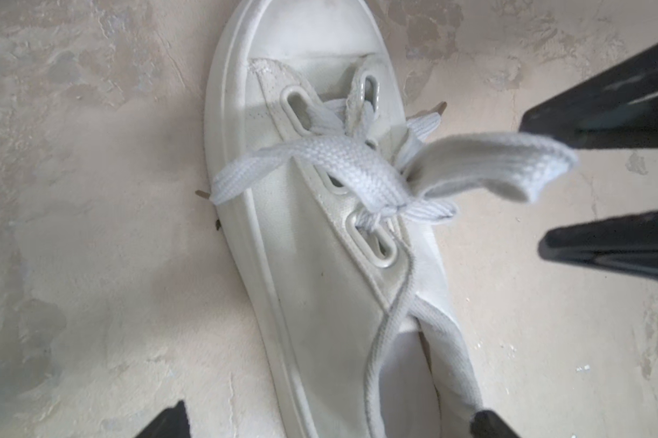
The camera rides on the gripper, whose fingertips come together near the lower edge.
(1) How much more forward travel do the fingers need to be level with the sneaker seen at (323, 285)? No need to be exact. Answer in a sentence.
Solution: Moving straight along its axis, the tool tip reaches the level of the sneaker seen at (323, 285) after 5 cm.
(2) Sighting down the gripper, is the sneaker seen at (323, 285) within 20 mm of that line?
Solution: yes
